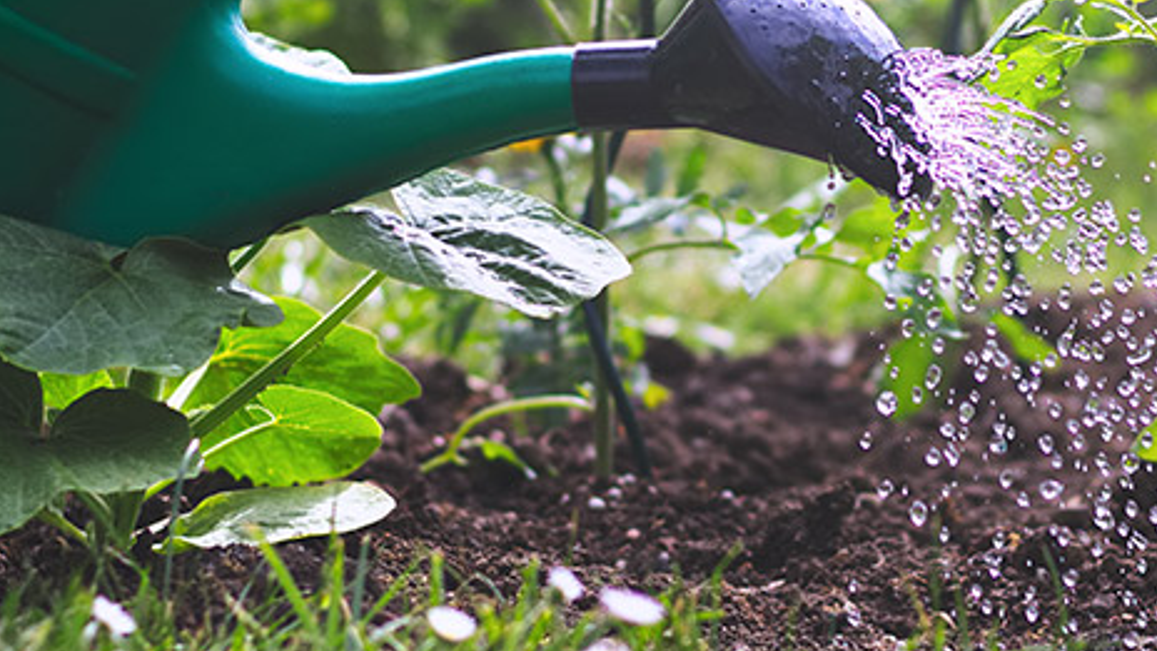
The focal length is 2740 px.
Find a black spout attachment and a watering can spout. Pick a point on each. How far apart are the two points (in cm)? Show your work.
Black spout attachment: at (756, 68), depth: about 99.1 cm
Watering can spout: at (387, 133), depth: about 103.3 cm
Gap across the image: about 14.3 cm
Depth gap = 103.3 - 99.1 = 4.2 cm
Straight-line distance = sqrt(gap across the image^2 + depth gap^2) = sqrt(14.3^2 + 4.2^2) = 14.9 cm
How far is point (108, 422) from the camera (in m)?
1.04
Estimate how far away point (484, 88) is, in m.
1.03
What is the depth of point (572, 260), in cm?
105.2
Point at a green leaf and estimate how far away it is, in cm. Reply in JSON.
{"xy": [93, 293], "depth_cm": 99.0}
